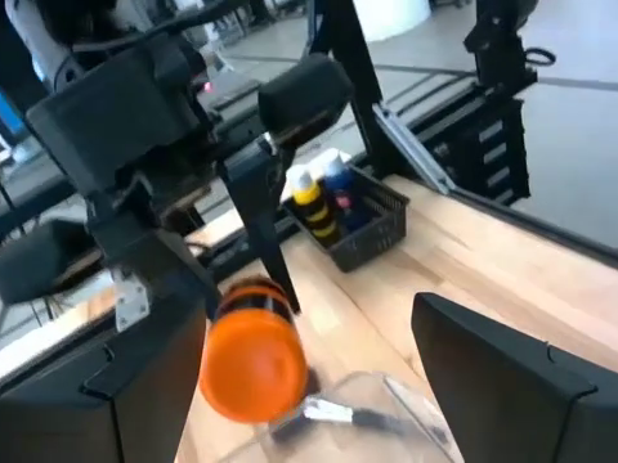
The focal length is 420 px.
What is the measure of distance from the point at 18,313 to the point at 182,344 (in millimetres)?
3345

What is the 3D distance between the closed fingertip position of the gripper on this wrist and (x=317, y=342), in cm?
33.0

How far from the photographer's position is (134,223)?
7.22 inches

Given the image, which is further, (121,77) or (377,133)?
(377,133)

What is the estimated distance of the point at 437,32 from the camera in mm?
3869

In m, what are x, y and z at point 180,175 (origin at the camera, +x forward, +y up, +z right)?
(0.184, 0.025, -0.058)

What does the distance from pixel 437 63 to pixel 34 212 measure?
3.16 m

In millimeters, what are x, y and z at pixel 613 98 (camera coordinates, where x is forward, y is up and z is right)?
(2073, 624, 1419)

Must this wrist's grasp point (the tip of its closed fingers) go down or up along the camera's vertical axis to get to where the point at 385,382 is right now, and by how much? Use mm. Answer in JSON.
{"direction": "down", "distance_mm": 110}

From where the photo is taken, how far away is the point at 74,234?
18.4cm

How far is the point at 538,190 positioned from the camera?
176.2cm

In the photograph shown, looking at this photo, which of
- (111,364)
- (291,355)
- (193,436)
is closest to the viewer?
(111,364)

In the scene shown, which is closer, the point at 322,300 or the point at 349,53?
the point at 322,300

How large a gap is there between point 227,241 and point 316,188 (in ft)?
0.57

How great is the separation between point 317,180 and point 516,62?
37.2 centimetres

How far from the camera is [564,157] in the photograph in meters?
1.87

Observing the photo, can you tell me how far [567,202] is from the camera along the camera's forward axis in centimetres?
165.4

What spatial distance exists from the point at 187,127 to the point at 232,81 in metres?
1.22

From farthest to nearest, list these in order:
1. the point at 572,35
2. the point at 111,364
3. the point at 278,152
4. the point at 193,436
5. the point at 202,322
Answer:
the point at 572,35 > the point at 193,436 > the point at 278,152 > the point at 202,322 > the point at 111,364

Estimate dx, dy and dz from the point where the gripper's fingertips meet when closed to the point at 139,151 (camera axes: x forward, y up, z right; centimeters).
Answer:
(2.7, 4.7, -5.8)

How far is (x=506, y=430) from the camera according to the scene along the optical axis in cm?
7.4

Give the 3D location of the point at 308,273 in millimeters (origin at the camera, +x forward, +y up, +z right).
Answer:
(519, -52, -2)

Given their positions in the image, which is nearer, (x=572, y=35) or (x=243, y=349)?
(x=243, y=349)

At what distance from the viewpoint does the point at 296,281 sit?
1.694 ft

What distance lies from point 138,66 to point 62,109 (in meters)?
0.03

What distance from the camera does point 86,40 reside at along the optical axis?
0.594 feet

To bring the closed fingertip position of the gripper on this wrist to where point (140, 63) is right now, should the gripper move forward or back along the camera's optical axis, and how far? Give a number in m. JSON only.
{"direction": "forward", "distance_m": 0.022}
